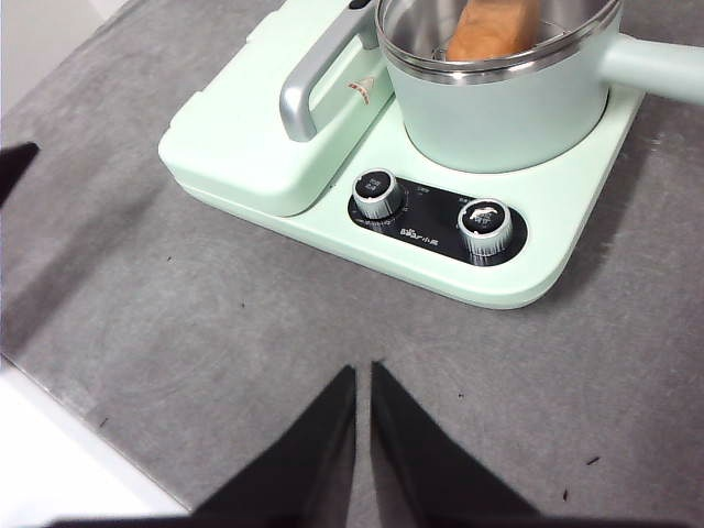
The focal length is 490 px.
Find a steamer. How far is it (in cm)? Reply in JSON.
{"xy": [495, 103], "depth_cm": 30.5}
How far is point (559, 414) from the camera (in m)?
0.310
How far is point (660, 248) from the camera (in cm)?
34.8
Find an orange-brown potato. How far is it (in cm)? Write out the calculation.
Location: (492, 28)
Opposite edges: (454, 30), (536, 30)
Apparent size = 536 - 454 = 82 px
Actual size: about 5.3 cm
Distance from the camera = focal length * actual size / apparent size = 490 * 5.3 / 82 = 31.7 cm
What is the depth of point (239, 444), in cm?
36.0
